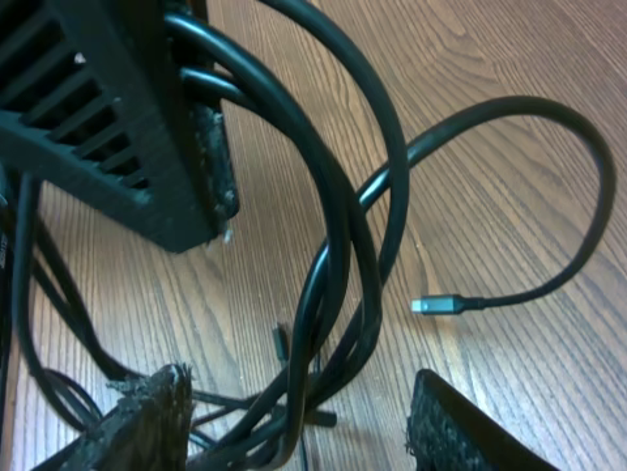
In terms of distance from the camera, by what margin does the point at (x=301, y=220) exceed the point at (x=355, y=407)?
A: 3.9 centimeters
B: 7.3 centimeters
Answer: B
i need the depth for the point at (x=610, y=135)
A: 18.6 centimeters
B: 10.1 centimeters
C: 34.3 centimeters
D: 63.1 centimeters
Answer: C
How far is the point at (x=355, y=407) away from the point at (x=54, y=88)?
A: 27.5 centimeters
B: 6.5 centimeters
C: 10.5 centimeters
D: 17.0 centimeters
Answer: A
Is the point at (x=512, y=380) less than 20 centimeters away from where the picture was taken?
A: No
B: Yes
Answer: A
